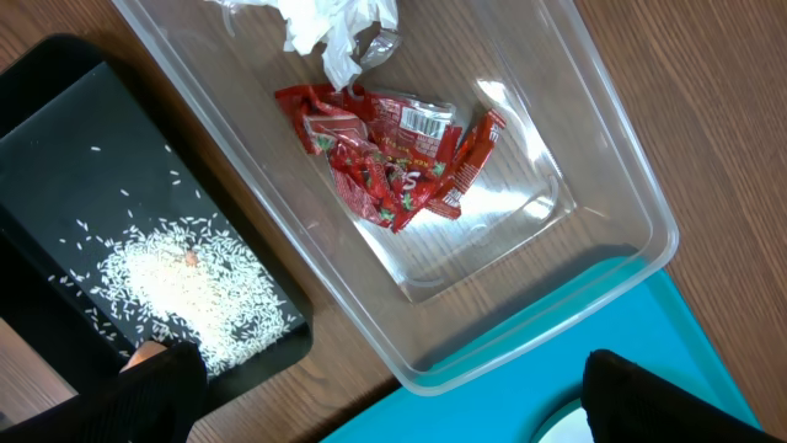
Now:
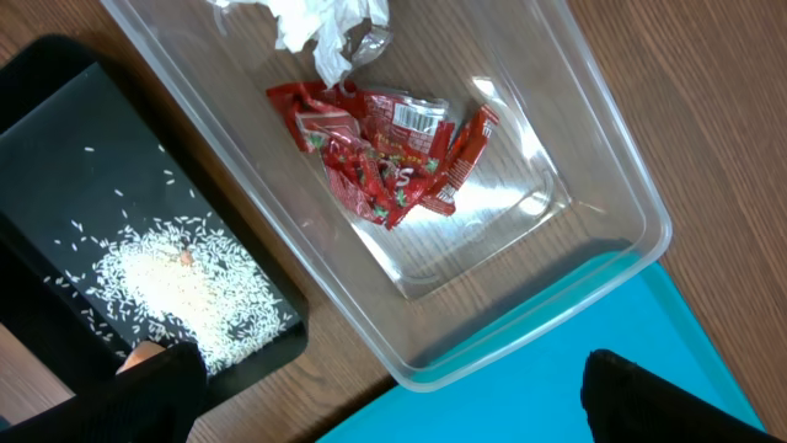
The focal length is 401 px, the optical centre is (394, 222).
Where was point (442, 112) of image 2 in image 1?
[449, 116]
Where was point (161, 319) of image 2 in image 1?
[165, 319]
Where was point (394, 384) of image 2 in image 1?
[397, 387]
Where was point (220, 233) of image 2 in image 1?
[226, 234]
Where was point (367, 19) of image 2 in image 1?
[376, 22]
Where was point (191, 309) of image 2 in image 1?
[195, 309]
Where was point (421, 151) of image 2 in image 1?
[427, 155]
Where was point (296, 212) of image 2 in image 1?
[302, 214]
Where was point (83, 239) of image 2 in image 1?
[88, 238]
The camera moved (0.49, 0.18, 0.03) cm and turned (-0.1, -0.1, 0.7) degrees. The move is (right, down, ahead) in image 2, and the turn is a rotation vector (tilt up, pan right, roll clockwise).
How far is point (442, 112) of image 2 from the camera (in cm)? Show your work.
Match in image 1: (449, 116)
Lens distortion: small
Without the rotation = (449, 116) rotated by (0.1, 0.1, -0.7) degrees = (448, 115)
Shift in x = 448 - 442 = 6 px, too small to triangulate
Depth by eye ≈ 28.4 cm
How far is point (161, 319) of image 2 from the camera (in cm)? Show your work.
Match in image 1: (165, 319)
Lens distortion: small
Without the rotation = (165, 319) rotated by (0.1, 0.1, -0.7) degrees = (167, 321)
Shift in x = 167 - 161 = 6 px, too small to triangulate
Depth by eye ≈ 33.3 cm
